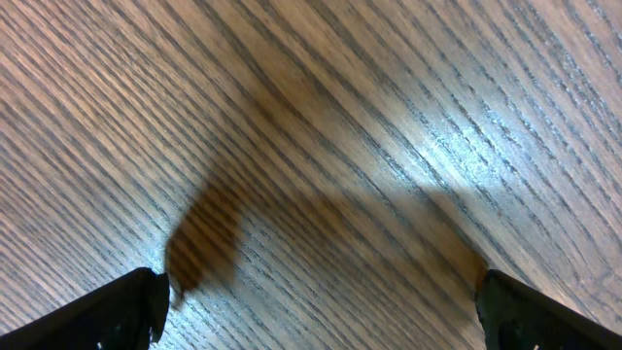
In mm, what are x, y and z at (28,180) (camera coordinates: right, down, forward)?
(-89, 1, 97)

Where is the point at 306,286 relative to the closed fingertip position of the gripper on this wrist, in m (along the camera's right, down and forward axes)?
(-0.001, 0.002, 0.006)

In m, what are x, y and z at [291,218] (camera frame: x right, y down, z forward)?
(-0.007, 0.013, 0.096)

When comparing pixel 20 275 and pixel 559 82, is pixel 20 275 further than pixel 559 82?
Yes

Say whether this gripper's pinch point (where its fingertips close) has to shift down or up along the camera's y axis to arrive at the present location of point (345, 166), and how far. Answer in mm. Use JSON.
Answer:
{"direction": "up", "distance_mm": 36}

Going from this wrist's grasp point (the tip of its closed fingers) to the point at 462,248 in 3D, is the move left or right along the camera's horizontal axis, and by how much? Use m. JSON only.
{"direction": "right", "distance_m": 0.046}

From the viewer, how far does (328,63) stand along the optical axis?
8.6 centimetres

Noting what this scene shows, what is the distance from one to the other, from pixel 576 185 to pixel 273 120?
0.089 m

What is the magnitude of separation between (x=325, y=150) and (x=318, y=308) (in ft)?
0.170

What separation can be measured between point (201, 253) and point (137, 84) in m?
0.054

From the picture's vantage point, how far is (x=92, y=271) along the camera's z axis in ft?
0.339

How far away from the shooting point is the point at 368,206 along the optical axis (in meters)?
0.094

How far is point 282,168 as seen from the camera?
0.305ft

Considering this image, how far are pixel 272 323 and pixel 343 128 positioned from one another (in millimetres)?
68

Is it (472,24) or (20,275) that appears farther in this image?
(20,275)

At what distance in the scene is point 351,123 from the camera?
3.51 inches

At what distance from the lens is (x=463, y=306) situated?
100mm

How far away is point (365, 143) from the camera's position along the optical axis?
9.0 centimetres

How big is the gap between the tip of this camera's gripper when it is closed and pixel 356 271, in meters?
0.015

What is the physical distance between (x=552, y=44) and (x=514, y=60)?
0.40 inches

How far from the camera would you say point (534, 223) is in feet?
0.305

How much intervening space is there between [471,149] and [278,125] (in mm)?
55

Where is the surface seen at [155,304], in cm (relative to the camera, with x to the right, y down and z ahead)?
(-4.8, 3.9, 9.5)

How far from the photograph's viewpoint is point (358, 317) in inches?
4.03
